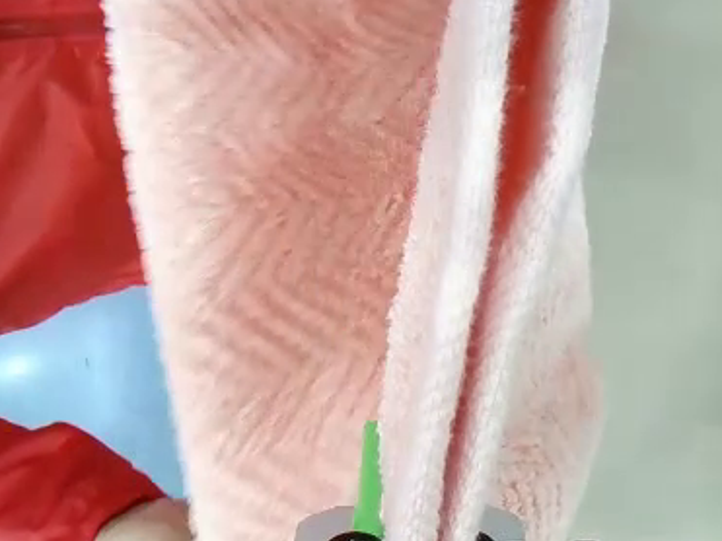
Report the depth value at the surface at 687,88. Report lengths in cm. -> About 43.8 cm.
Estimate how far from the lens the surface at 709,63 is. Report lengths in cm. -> About 42.8 cm.
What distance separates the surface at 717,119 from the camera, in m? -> About 0.433 m.
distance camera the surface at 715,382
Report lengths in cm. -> About 46.6 cm.
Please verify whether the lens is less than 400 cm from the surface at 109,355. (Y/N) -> Y.
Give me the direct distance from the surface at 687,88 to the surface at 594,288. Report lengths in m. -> About 0.160 m.
